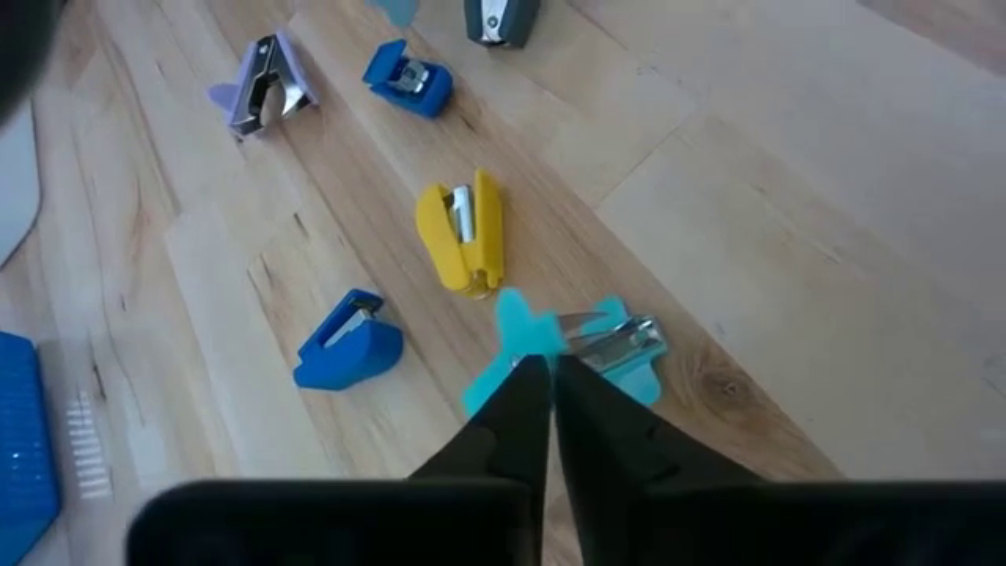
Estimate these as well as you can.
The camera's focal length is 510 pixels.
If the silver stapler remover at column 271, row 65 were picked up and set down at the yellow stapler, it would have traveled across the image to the right.
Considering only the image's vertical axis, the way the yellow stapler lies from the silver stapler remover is down.
